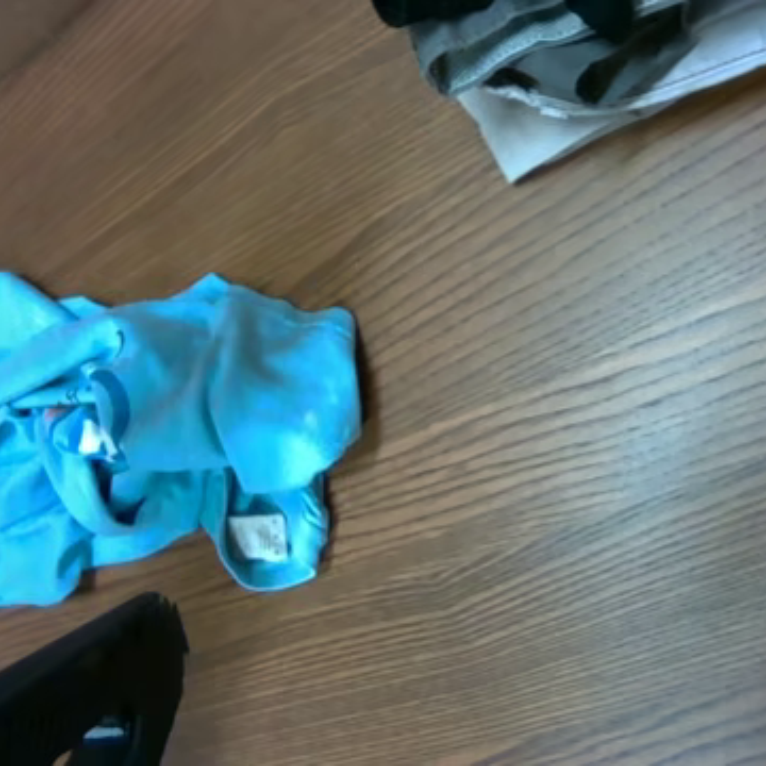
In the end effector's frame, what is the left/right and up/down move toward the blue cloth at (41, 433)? 27.2 cm left, then 13.3 cm down.
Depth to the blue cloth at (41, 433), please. Approx. 42.1 cm.
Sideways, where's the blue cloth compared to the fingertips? 27.2 cm left.
